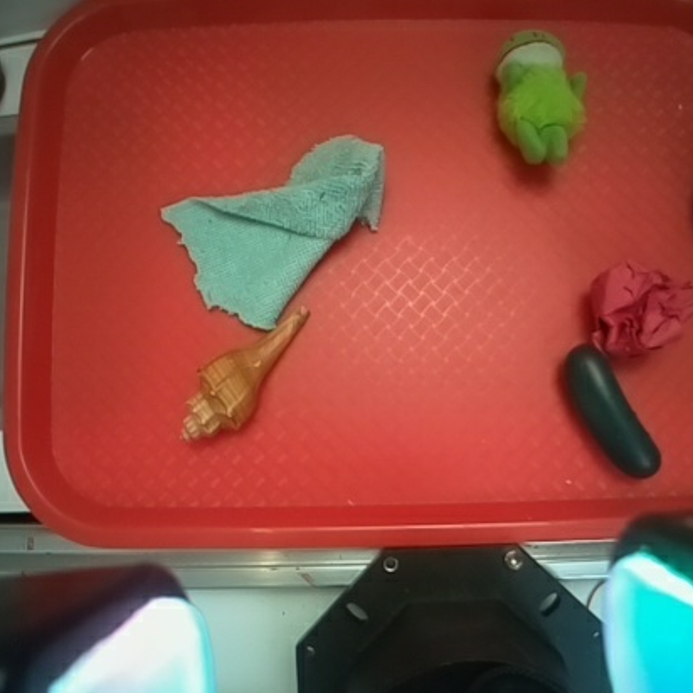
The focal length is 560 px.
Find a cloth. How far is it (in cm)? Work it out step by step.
Position in the image: (273, 231)
Opposite edges: (195, 277), (381, 201)
Size in the image = sqrt((381 - 195)^2 + (277 - 201)^2) = 201 px
Actual size ≈ 10.2 cm
Distance = focal length * actual size / size in the image = 560 * 10.2 / 201 = 28.4 cm
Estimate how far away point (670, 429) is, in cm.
28.2
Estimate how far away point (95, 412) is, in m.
0.28
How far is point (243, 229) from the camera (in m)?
0.28
